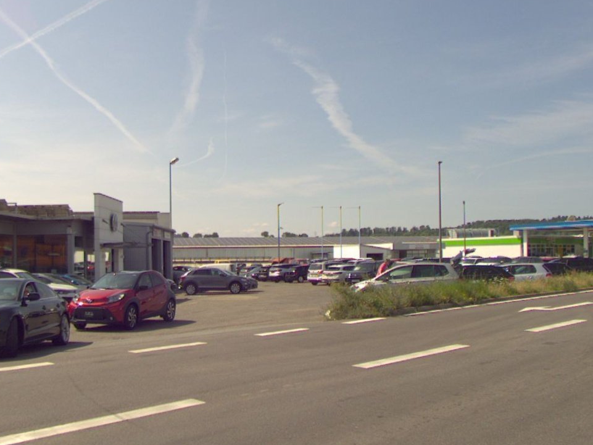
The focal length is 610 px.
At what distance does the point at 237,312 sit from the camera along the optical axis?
2053cm

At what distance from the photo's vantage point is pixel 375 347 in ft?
33.9

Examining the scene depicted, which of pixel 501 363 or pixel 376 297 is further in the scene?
pixel 376 297

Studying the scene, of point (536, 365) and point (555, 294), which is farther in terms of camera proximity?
point (555, 294)

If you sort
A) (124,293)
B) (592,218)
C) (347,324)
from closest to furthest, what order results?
(347,324)
(124,293)
(592,218)

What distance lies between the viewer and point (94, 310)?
15.0 meters

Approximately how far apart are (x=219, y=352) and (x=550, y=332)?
6730mm

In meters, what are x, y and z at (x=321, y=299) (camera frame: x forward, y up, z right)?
(27.54, -3.29, 1.03)

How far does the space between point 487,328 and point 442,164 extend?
31539mm

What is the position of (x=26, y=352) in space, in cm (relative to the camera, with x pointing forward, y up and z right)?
(1016, -221, -477)

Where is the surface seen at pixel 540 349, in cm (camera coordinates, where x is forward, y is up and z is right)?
(1045, -195, 378)

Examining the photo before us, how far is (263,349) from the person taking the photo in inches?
385

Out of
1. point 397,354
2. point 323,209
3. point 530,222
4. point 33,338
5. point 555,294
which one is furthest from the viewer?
point 530,222

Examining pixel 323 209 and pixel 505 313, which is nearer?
pixel 505 313

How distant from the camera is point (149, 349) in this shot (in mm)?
9615

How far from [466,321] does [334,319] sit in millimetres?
3028

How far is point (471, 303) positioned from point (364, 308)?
4.90 meters

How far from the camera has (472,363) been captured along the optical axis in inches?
356

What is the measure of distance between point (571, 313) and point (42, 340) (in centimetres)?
1288

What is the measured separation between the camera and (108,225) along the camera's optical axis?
28920 mm

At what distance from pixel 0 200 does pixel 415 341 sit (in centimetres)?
2065

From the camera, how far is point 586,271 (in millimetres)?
28901

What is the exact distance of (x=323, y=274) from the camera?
1771 inches
